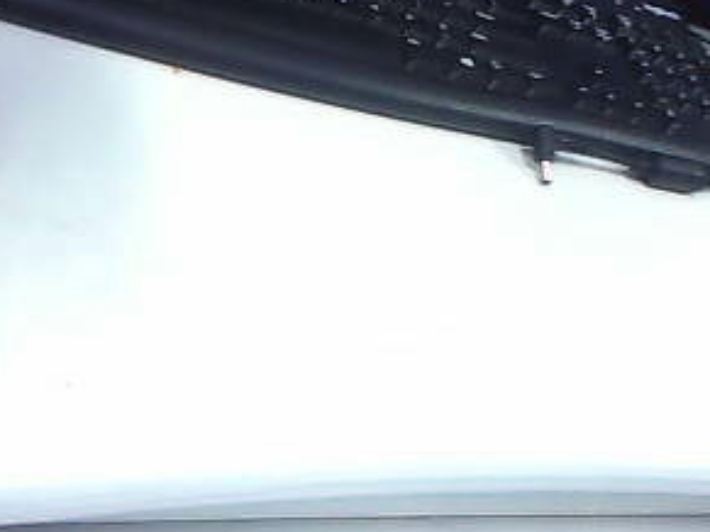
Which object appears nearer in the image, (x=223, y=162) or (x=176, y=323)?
(x=176, y=323)

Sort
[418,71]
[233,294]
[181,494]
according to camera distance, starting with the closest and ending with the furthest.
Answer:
[181,494], [233,294], [418,71]

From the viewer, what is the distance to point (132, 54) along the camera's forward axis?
433mm

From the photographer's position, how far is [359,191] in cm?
43.6

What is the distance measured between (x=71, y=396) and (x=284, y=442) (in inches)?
2.42

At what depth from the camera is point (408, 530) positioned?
38.3 centimetres

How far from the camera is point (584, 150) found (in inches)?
21.37

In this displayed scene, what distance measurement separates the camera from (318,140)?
449 mm

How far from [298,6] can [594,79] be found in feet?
0.571

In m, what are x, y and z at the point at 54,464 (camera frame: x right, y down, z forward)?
(-0.075, 0.050, 0.287)

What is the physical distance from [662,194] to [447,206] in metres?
0.152

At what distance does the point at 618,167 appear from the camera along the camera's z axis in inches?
21.81

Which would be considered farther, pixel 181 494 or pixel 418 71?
pixel 418 71

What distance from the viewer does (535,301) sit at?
43.5 cm

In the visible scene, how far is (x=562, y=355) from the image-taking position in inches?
16.40

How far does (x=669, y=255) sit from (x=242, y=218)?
0.221 m

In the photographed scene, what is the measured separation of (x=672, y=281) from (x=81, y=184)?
0.266m

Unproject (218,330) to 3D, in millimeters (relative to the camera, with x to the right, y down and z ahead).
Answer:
(-42, 20, 346)

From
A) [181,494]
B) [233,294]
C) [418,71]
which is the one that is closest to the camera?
[181,494]

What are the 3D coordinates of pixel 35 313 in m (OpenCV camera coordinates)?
(-0.090, 0.013, 0.319)

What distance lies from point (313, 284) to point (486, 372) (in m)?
0.068

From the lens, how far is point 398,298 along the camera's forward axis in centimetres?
39.8

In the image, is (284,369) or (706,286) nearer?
(284,369)
